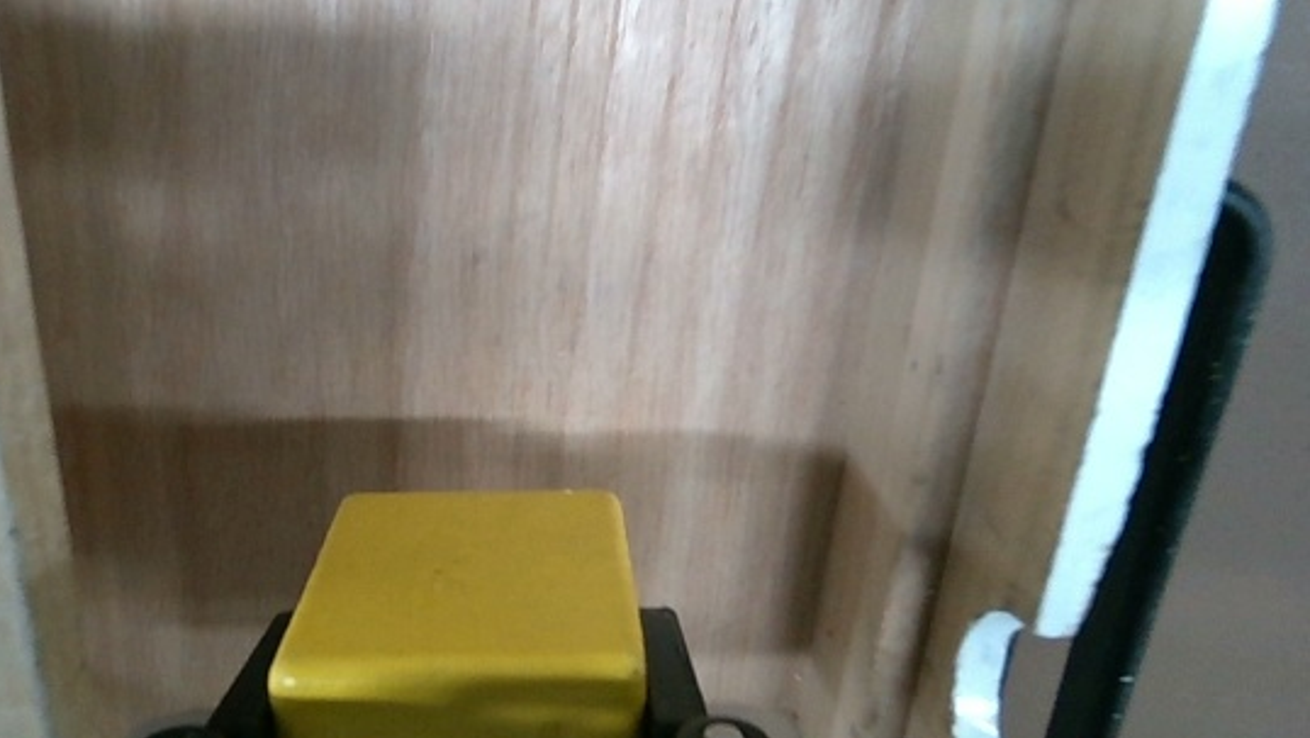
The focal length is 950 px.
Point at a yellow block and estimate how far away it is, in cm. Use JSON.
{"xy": [461, 658], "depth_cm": 12.0}
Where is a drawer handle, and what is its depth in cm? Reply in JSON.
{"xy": [1177, 529], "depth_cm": 17.5}
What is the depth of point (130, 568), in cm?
21.5
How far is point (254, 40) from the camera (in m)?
0.175
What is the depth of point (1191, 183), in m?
0.118
